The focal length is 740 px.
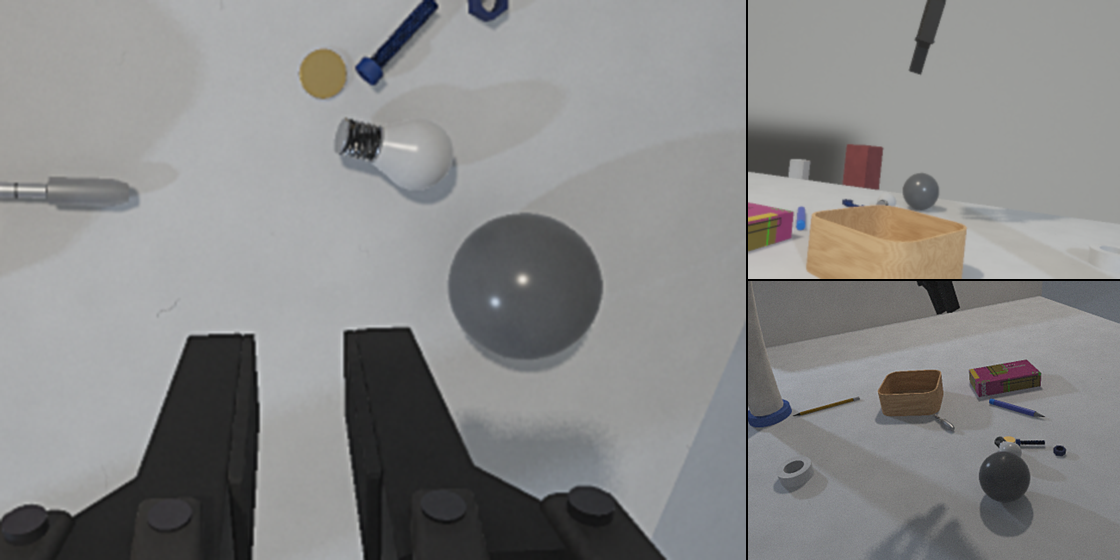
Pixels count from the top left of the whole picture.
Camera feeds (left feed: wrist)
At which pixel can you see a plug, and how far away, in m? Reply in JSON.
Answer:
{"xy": [60, 191], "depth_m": 0.295}

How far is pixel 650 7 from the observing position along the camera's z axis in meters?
0.374

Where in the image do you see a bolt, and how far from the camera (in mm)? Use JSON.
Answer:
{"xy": [395, 43], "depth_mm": 329}

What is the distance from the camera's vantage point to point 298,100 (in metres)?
0.330

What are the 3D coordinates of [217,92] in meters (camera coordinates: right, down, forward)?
(-0.068, -0.082, 0.318)

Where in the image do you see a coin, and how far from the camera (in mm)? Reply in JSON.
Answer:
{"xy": [322, 74], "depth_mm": 329}

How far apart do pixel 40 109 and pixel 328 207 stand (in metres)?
0.133

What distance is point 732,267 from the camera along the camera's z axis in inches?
16.72

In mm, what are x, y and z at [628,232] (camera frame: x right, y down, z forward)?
(129, -24, 399)

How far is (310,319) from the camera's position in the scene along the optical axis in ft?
1.166

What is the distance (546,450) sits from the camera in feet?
1.361

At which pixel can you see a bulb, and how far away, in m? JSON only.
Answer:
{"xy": [399, 150], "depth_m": 0.321}

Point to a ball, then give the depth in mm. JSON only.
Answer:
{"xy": [524, 286], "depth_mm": 315}

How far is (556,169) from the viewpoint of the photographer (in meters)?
0.378

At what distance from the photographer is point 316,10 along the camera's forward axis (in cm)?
32.4

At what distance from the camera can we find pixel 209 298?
0.337m
